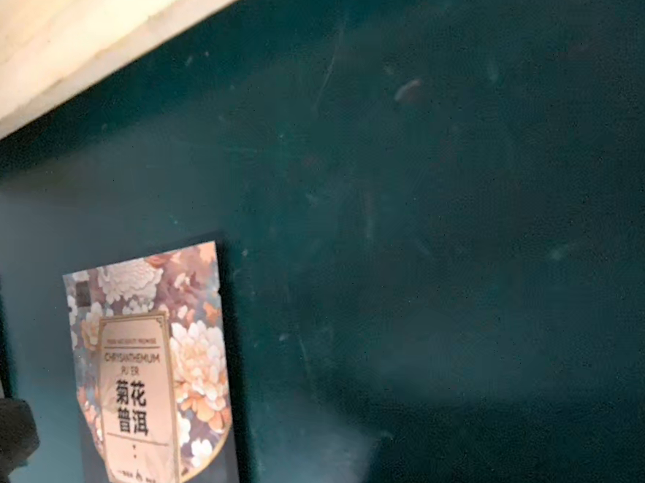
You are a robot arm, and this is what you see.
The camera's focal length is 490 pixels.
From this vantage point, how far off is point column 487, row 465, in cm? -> Roughly 9.1 centimeters from the viewpoint.
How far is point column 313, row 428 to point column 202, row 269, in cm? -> roughly 4.5 centimeters
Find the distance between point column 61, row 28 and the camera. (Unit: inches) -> Approximately 5.2 inches.
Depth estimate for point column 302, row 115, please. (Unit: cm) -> About 11.2 centimeters.
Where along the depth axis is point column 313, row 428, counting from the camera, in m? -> 0.108 meters.
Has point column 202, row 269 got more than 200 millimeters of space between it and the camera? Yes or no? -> No
